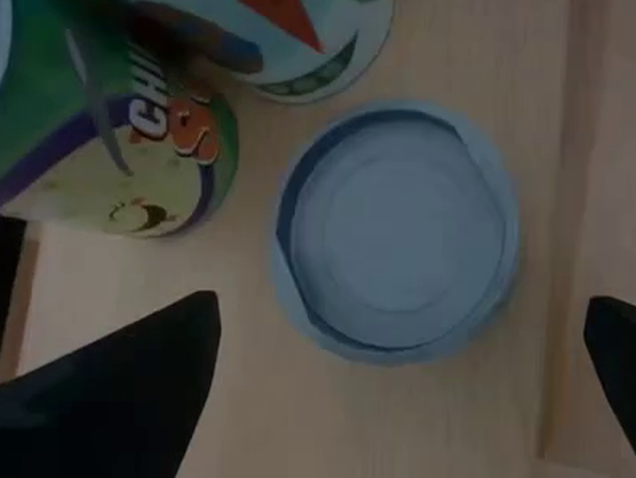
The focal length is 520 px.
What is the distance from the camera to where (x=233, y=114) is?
7.23 inches

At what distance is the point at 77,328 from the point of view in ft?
0.668

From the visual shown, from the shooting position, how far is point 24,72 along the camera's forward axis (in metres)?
0.113

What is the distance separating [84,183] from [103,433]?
0.282 ft

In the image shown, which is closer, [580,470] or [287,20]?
[287,20]

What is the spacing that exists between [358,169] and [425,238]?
0.025 meters

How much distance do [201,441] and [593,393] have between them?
13.3 centimetres

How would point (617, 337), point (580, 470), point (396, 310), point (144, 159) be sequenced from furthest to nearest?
point (580, 470) > point (144, 159) > point (396, 310) > point (617, 337)

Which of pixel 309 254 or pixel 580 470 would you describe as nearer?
pixel 309 254

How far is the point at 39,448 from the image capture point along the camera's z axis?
0.057m

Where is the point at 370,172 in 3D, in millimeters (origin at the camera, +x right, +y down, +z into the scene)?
(14, -17, 131)

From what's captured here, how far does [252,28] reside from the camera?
5.15 inches

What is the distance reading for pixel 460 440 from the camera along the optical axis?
0.142m

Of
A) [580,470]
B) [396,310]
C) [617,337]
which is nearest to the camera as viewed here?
[617,337]

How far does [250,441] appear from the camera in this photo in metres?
0.168

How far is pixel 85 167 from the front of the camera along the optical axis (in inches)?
5.31

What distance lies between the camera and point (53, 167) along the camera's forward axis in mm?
129

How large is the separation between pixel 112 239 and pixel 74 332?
38 millimetres

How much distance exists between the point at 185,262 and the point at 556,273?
5.17 inches

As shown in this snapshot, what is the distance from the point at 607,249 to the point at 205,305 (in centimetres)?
14.1

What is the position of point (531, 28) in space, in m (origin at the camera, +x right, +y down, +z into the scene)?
(0.063, -0.063, 0.147)

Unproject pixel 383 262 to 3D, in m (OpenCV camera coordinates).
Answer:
(0.016, 0.006, 0.127)

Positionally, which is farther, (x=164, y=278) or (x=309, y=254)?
(x=164, y=278)
